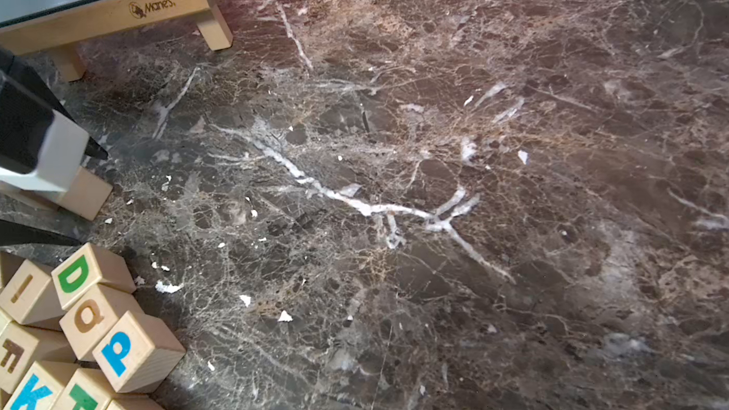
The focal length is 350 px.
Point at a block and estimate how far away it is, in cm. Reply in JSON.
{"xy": [137, 352], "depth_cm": 18.6}
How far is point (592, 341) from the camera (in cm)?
16.6
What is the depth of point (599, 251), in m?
0.179
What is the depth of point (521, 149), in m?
0.208
